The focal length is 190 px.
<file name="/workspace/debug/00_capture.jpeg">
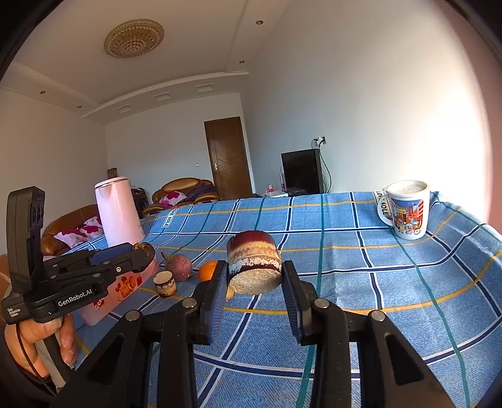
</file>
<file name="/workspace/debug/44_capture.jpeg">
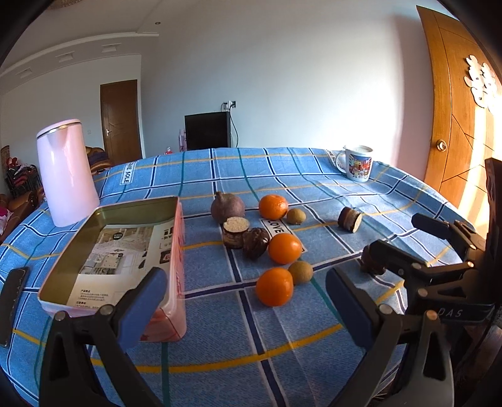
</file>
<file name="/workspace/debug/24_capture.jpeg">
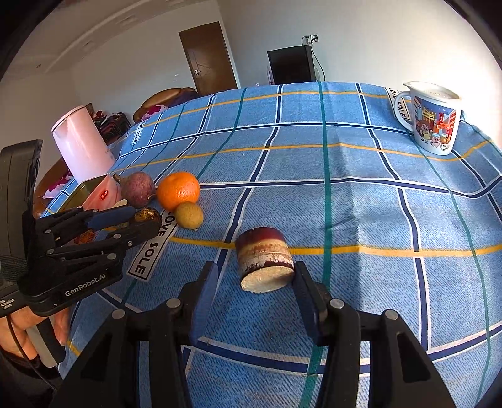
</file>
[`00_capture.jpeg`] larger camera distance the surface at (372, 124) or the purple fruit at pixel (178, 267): surface at (372, 124)
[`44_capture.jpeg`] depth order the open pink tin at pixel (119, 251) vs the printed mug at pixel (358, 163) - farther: printed mug
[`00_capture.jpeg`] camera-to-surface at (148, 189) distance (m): 4.02
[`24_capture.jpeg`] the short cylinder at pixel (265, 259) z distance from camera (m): 0.10
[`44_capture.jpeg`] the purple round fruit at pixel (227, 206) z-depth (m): 0.27
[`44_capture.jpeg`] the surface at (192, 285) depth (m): 0.19
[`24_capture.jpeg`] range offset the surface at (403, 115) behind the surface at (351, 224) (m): 0.08
